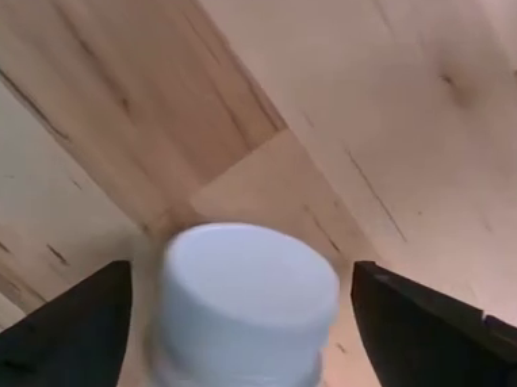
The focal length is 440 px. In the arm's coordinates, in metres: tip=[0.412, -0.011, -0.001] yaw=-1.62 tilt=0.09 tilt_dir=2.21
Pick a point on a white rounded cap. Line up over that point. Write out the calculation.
White rounded cap: pixel (248, 311)
Going straight down, the gripper lands at: (250, 277)
Gap right in the picture ≈ -0.001 m
Gap up in the picture ≈ 0.000 m
Picture right, in the arm's axes = (cos(yaw), sin(yaw)) = (cos(-1.62), sin(-1.62)) = (-0.049, -0.999)
Picture up, in the arm's axes = (-sin(yaw), cos(yaw)) = (0.999, -0.049)
Move = gap right · picture right + gap up · picture up = -0.001 · (-0.049, -0.999) + 0.000 · (0.999, -0.049) = (0.000, 0.001) m
New position = tip + move = (0.412, -0.011) + (0.000, 0.001) = (0.412, -0.010) m
Length of the move = √(0.000² + 0.001²) = 0.001 m
Already lined up (within 0.02 m)? 0.001 < 0.02, so yes
